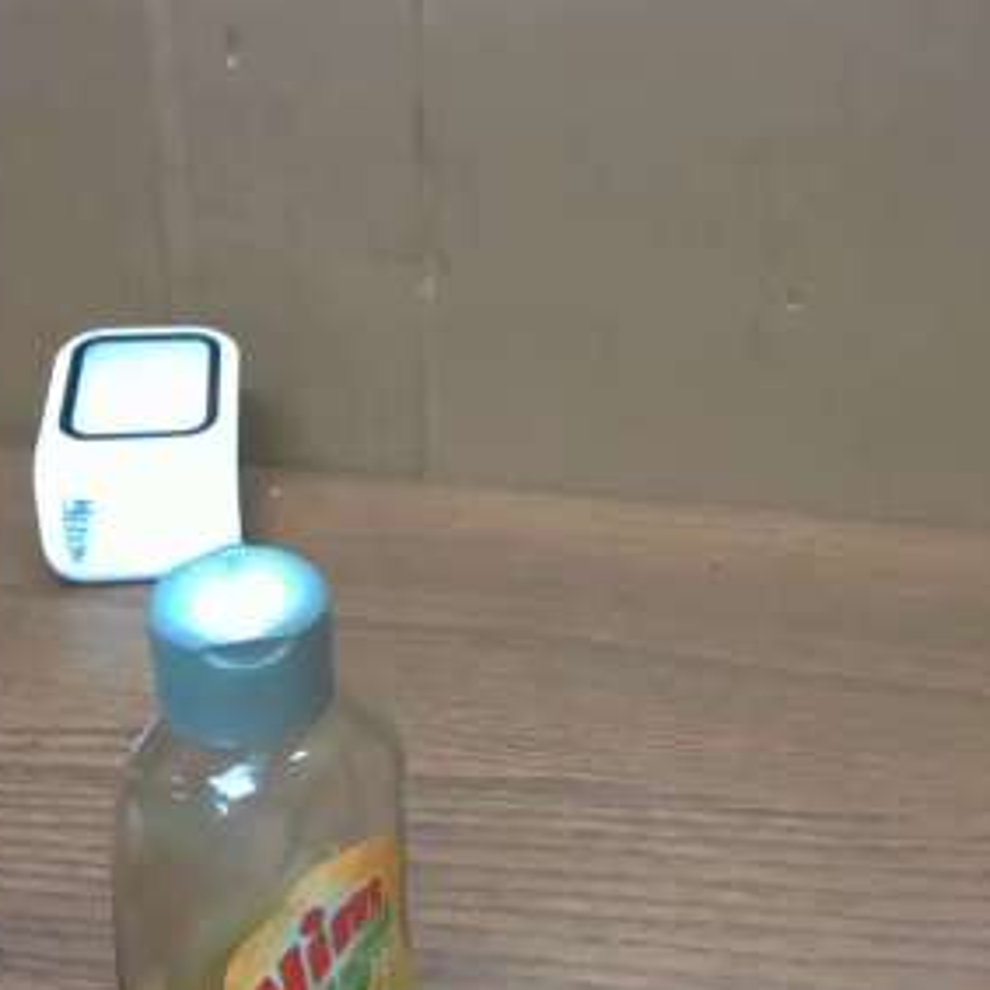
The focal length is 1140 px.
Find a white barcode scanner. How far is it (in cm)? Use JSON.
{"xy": [138, 418], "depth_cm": 53.3}
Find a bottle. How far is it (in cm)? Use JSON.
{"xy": [257, 837], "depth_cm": 19.8}
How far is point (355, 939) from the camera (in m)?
0.21
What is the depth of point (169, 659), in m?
0.19
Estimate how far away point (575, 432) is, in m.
0.63
